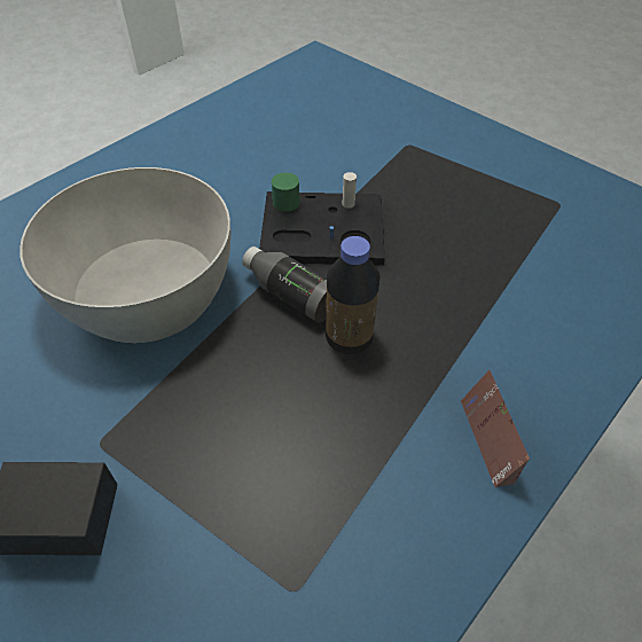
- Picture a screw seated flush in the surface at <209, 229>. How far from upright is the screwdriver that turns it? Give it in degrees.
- around 70°
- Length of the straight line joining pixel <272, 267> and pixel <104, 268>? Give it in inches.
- around 9.3 inches
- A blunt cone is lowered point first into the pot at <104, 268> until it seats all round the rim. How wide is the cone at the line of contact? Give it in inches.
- around 9.3 inches
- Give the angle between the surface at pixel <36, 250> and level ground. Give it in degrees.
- around 81°
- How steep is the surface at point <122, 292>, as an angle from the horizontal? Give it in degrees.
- around 0°
